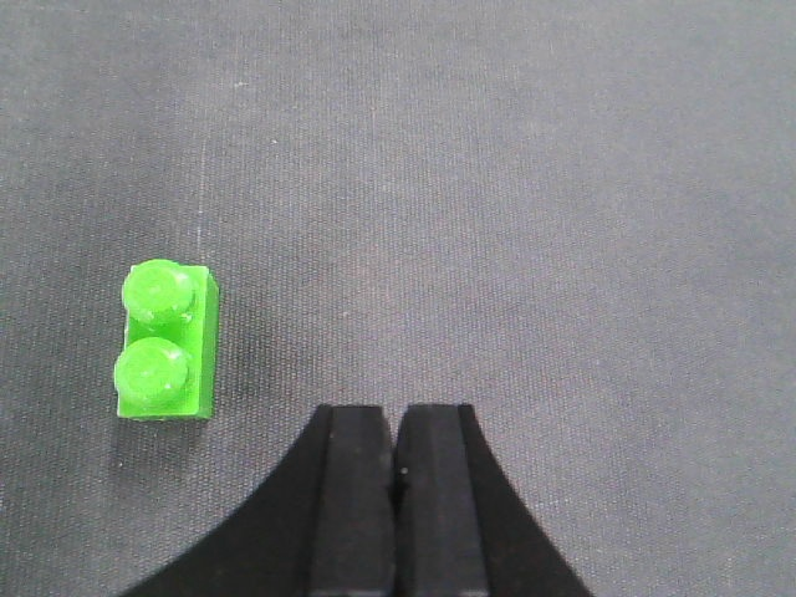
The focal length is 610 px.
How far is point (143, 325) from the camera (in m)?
0.251
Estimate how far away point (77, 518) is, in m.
0.265
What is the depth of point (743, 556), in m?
0.292
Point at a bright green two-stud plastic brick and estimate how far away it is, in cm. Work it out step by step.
Pixel: (169, 342)
Opposite edges: (161, 418), (172, 261)
Span in pixels = √((172 − 161)² + (418 − 261)²) = 157 px
Real span ≈ 6.3 cm
Distance = focal length × real span / span in pixels = 610 × 6.3 / 157 = 24.5 cm
